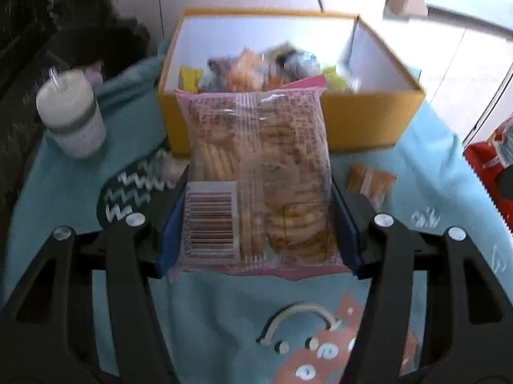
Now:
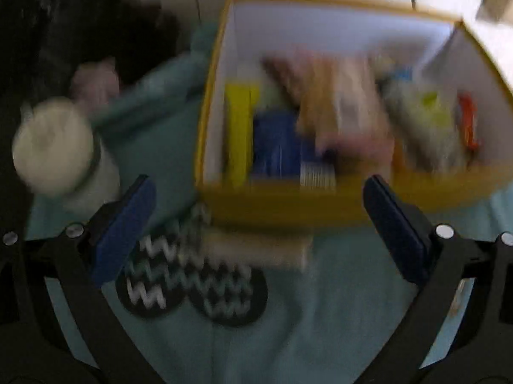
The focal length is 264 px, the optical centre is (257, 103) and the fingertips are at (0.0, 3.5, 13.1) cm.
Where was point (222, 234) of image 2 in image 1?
[176, 160]
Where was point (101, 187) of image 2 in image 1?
[93, 131]
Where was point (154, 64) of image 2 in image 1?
[132, 62]
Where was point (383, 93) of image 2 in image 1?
[285, 64]
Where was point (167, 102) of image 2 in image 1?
[141, 85]
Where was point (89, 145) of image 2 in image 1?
[91, 98]
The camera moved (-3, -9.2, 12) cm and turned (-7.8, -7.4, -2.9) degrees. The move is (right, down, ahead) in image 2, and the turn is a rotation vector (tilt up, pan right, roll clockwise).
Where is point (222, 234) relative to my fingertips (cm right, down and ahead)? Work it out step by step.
Match in image 1: (176, 160)
Lens distortion: too large to triangulate
Estimated depth ~ 21.0 cm
Right of the camera ~ -3.1 cm
Down from the camera ~ 11.6 cm
From the fingertips = (right, down, depth) - fingertips = (-3.1, 11.6, 21.0) - (0.0, 3.5, 13.1) = (-3.1, 8.1, 7.9) cm
If I closed now, would that point be between the fingertips? no
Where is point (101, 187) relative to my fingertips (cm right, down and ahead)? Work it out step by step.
Match in image 1: (93, 131)
Lens distortion: too large to triangulate
Estimated depth ~ 20.4 cm
Right of the camera ~ -14.5 cm
Down from the camera ~ 7.8 cm
From the fingertips = (right, down, depth) - fingertips = (-14.5, 7.8, 20.4) - (0.0, 3.5, 13.1) = (-14.5, 4.3, 7.3) cm
If I closed now, would that point be between the fingertips? no
